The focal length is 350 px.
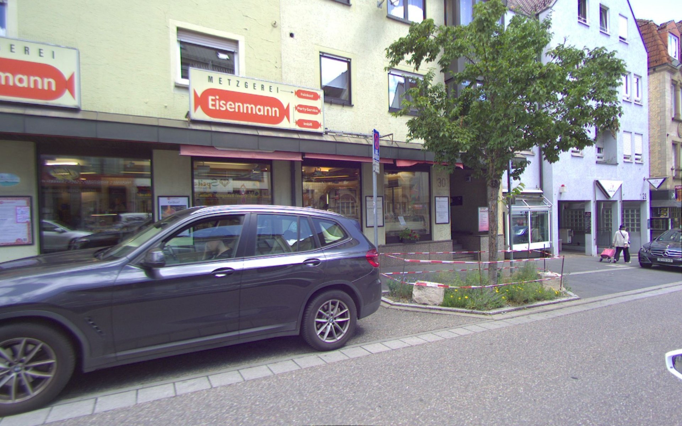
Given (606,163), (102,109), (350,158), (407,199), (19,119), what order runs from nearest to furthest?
1. (19,119)
2. (102,109)
3. (350,158)
4. (407,199)
5. (606,163)

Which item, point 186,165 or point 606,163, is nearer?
point 186,165

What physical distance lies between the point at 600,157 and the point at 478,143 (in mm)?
14074

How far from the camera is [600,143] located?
18017 millimetres

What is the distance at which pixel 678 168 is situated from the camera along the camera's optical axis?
886 inches

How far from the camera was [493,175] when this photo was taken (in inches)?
287

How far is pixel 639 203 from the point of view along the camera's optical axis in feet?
63.6

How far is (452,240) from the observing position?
13.6 m

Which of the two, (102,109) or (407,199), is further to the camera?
(407,199)

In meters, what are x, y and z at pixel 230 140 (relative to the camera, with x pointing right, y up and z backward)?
(-2.37, 1.53, -7.36)

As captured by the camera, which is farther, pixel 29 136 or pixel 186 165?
pixel 186 165

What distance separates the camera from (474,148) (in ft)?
25.7

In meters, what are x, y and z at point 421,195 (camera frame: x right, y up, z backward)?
(2.67, 0.68, -12.03)

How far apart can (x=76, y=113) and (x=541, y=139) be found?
9153mm

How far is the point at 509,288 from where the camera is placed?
262 inches

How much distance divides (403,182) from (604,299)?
23.3ft

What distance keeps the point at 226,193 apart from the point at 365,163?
6754 millimetres

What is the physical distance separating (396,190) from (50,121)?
429 inches

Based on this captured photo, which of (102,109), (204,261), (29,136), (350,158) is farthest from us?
(350,158)

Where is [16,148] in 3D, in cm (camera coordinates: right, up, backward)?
(-600, 117, -641)

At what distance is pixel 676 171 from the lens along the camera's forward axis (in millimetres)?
21961

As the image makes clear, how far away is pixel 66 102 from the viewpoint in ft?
19.8

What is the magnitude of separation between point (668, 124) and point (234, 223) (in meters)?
27.3
